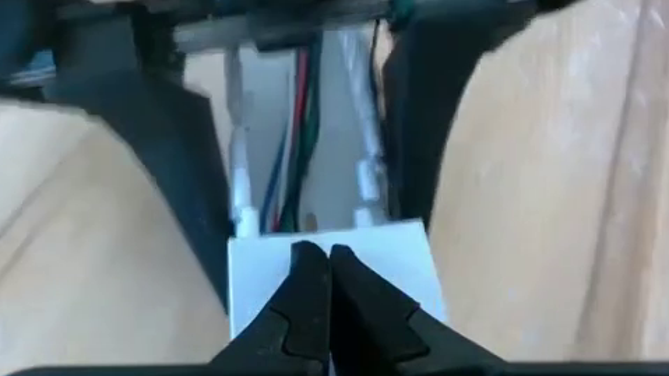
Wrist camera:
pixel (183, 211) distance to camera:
12 centimeters
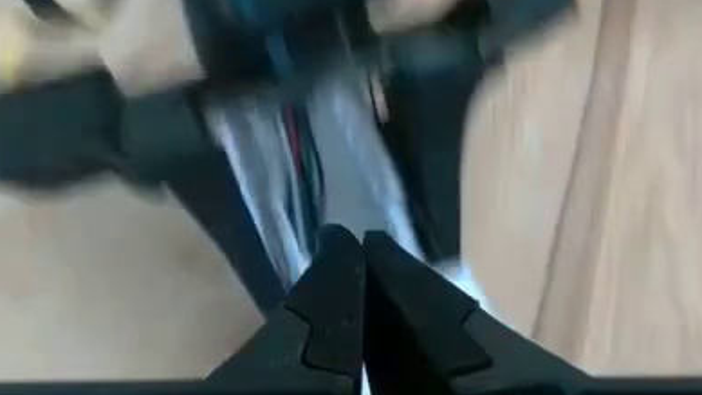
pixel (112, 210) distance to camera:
23 centimeters
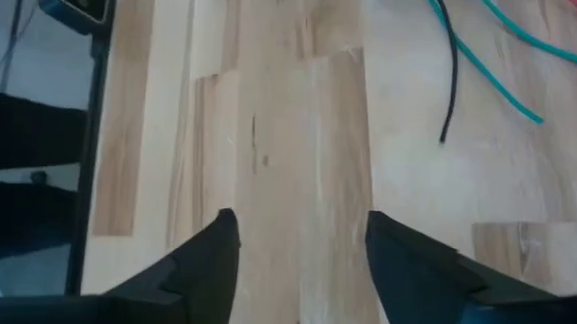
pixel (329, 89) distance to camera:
21 centimeters
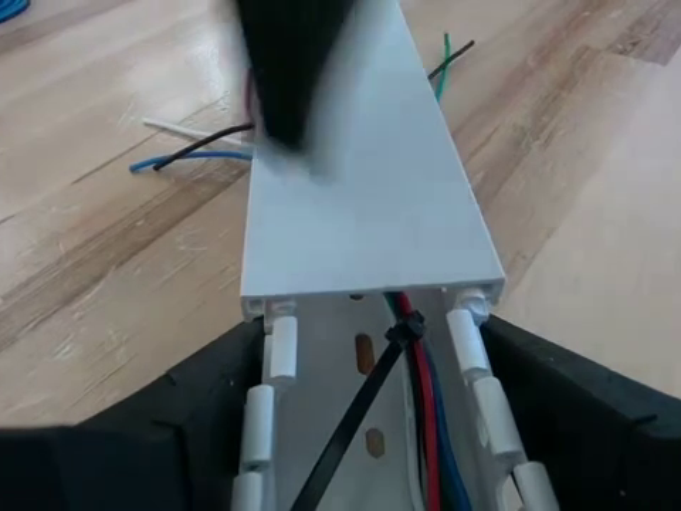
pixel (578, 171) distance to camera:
17 centimeters
